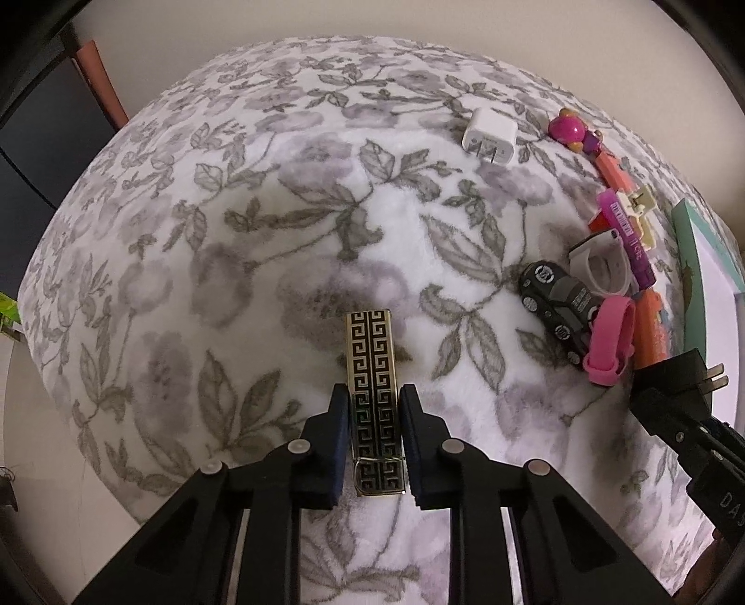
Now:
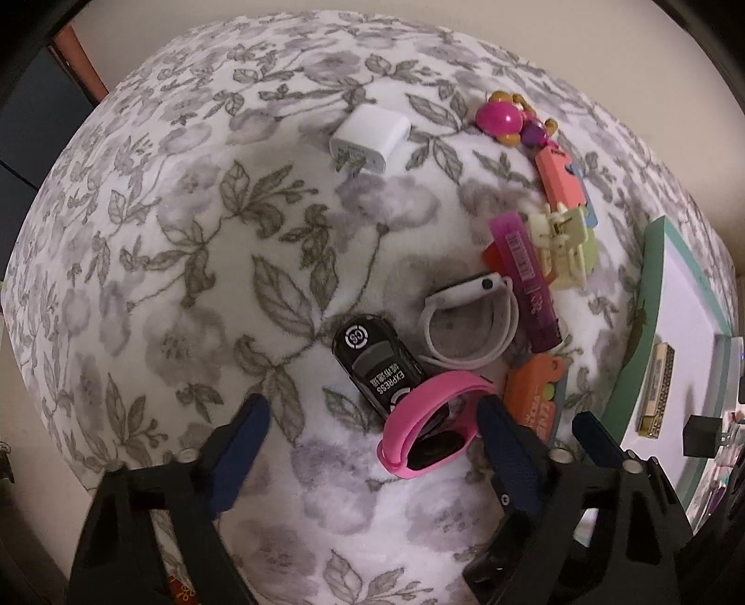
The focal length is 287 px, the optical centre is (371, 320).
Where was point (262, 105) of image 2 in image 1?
[371, 102]
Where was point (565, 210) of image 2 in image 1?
[632, 192]
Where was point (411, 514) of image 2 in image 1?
[594, 446]
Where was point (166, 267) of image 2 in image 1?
[307, 224]
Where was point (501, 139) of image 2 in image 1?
[570, 146]
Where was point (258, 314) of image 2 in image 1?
[441, 265]
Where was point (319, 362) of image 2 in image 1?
[508, 305]
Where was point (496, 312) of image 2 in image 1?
[610, 264]
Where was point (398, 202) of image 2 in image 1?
[525, 185]
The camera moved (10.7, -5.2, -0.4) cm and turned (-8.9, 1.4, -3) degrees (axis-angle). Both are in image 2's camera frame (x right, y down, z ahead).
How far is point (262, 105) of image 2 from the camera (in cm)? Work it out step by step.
In image 1: (371, 102)
Lens distortion: too large to triangulate
Depth by eye ≈ 19.4 cm
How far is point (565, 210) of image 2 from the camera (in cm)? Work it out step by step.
In image 1: (632, 192)
Lens distortion: too large to triangulate
Depth by eye ≈ 14.2 cm
